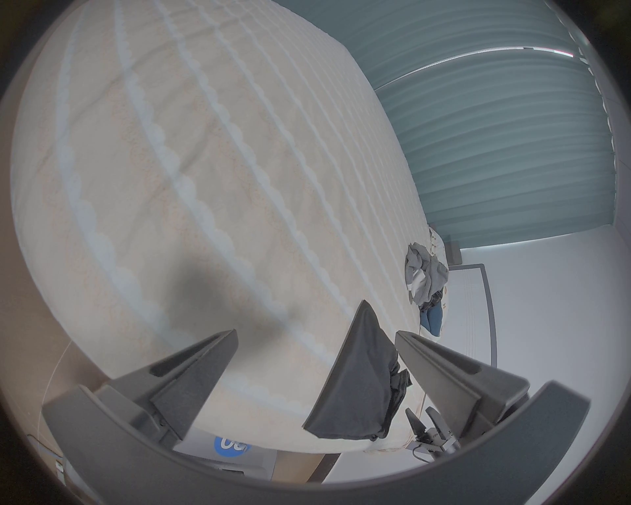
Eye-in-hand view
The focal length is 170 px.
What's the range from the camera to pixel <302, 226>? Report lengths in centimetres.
20.3
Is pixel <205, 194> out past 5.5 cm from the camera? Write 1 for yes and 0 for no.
1
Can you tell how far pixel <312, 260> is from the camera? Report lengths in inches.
8.2
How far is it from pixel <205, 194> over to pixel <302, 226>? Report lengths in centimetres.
11.1
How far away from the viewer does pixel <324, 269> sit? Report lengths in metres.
0.223
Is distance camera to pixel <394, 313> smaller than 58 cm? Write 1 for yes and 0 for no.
1
